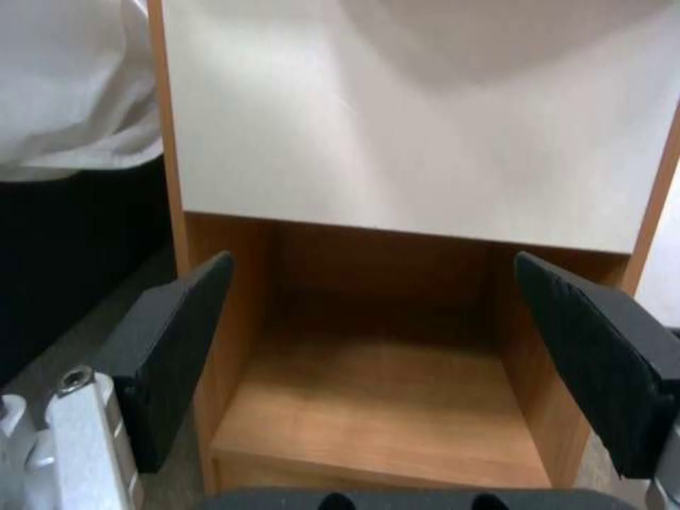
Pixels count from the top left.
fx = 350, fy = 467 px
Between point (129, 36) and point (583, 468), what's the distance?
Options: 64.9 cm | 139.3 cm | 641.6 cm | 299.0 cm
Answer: 64.9 cm
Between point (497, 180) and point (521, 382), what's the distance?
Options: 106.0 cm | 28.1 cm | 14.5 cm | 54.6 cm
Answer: 28.1 cm
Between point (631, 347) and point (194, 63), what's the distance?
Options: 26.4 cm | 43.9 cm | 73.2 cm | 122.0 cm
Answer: 26.4 cm
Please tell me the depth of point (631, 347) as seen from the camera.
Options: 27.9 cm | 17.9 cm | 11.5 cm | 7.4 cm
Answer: 7.4 cm
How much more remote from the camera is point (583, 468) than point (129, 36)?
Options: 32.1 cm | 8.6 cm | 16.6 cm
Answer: 16.6 cm
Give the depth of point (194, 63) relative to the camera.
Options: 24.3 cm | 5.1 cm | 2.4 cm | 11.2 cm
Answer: 24.3 cm
